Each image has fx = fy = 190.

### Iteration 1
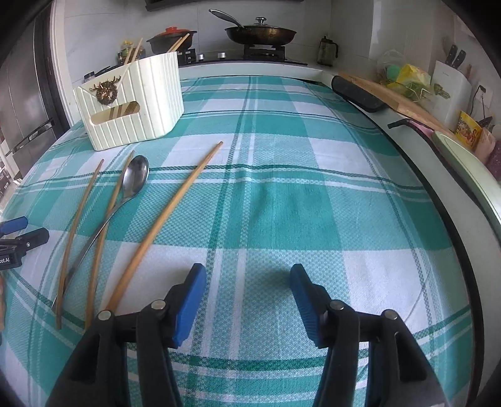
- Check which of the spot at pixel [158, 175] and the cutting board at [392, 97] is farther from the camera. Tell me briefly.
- The cutting board at [392, 97], it's more distant.
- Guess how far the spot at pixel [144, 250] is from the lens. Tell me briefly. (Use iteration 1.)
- Roughly 13.1 cm from the viewpoint.
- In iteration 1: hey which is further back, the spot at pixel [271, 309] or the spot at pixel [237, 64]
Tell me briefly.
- The spot at pixel [237, 64] is deeper.

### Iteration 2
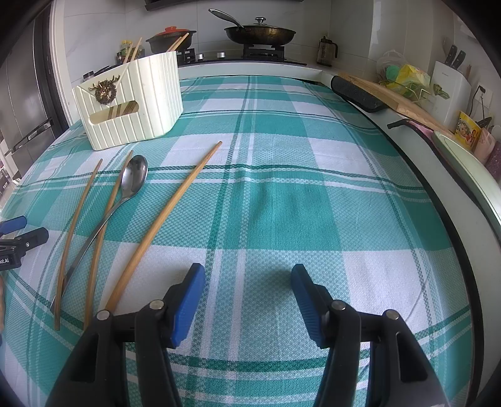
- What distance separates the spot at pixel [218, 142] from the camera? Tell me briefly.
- I'd estimate 22.0 cm.
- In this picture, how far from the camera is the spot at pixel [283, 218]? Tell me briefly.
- The spot at pixel [283, 218] sits about 15.1 cm away.

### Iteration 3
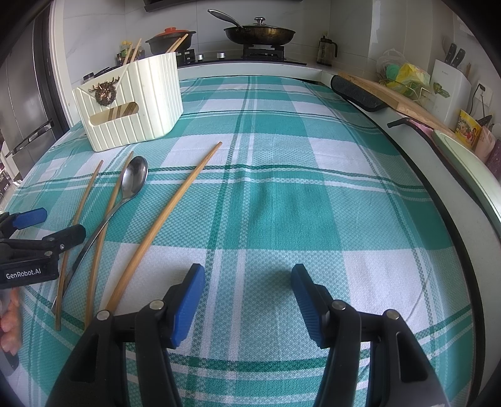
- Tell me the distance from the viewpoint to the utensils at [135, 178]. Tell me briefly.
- The camera is 16.4 cm from the utensils at [135, 178].
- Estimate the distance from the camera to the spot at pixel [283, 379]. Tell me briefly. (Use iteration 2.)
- About 7.8 cm from the camera.
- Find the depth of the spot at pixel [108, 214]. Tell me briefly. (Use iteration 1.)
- Estimated at 15.0 cm.
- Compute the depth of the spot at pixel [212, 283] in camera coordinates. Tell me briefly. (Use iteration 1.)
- Close to 11.9 cm.
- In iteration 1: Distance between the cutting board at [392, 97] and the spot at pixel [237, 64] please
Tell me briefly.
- Just about 49.0 cm.
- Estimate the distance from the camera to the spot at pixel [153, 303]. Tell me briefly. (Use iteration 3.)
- Approximately 7.2 cm.
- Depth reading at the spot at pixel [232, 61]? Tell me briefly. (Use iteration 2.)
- Somewhere near 54.3 cm.
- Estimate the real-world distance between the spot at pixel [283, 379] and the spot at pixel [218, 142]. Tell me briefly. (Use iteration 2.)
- Looks like 23.7 cm.
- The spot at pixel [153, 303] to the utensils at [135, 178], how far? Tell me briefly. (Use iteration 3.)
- Straight line: 13.7 cm.
